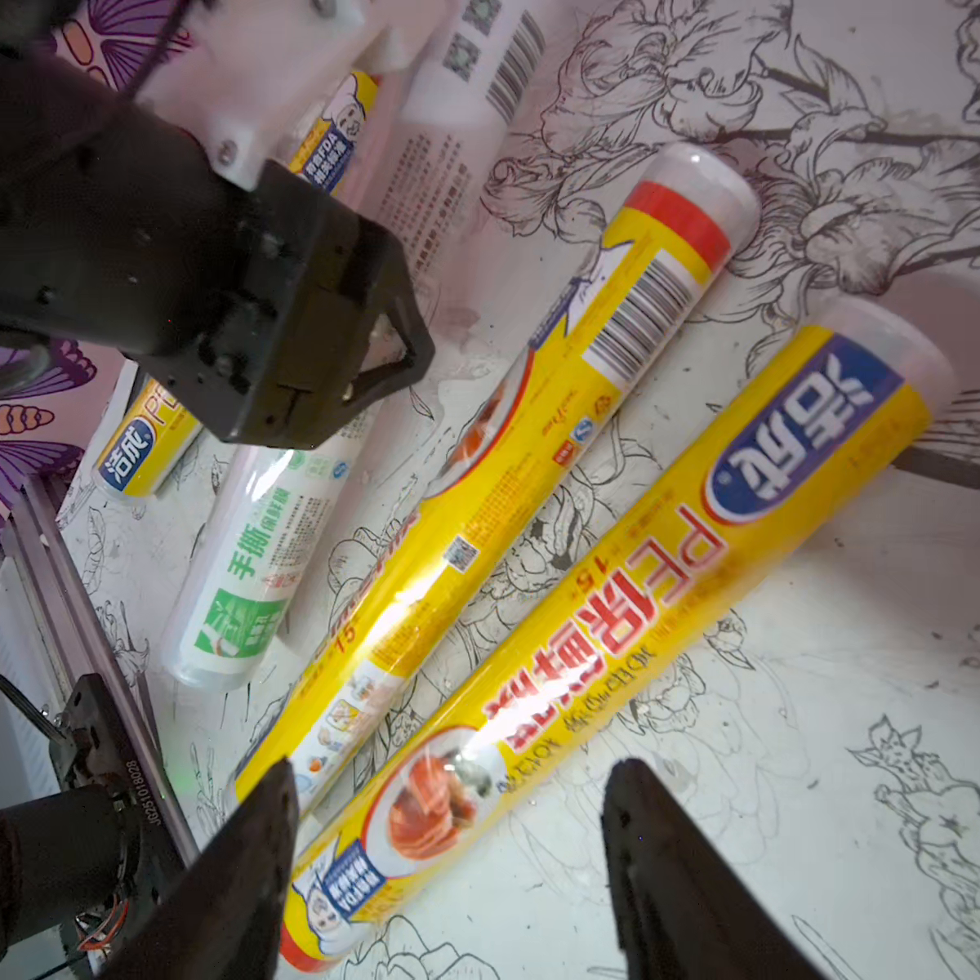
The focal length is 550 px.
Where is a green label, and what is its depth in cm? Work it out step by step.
Location: (242, 621)
Edge pixels: (209, 610), (272, 635)
Size in pixels = √((272 − 209)² + (635 − 610)²) = 68 px
Real size ≈ 2.9 cm
Distance from the camera = focal length × real size / size in pixels = 550 × 2.9 / 68 = 23.5 cm
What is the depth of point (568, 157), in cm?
24.1
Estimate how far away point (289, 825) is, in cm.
9.0
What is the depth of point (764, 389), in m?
0.159
